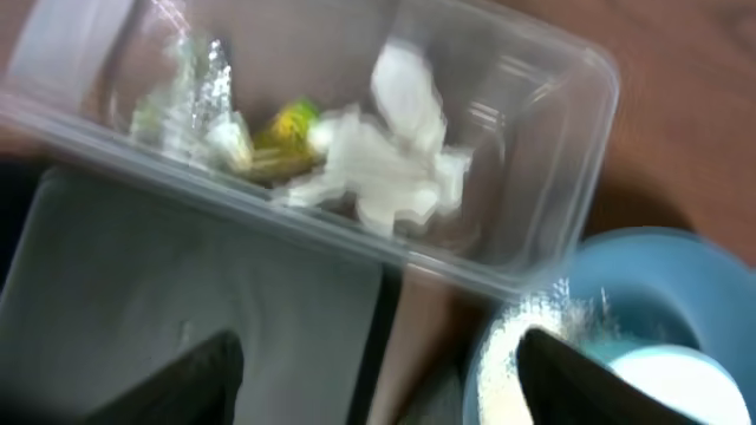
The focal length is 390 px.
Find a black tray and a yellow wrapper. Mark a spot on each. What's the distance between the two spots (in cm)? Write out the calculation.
Black tray: pixel (177, 294), depth ≈ 27.0 cm
Yellow wrapper: pixel (289, 124), depth ≈ 27.4 cm
Gap across the image ≈ 14.4 cm
Depth gap = 27.4 − 27.0 = 0.4 cm
Distance = √(gap across the image² + depth gap²) = √(14.4² + 0.4²) = 14.4 cm
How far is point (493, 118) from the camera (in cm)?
29.1
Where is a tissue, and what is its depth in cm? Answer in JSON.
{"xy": [390, 165], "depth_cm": 28.1}
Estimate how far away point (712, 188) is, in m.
0.29
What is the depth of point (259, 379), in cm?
26.8
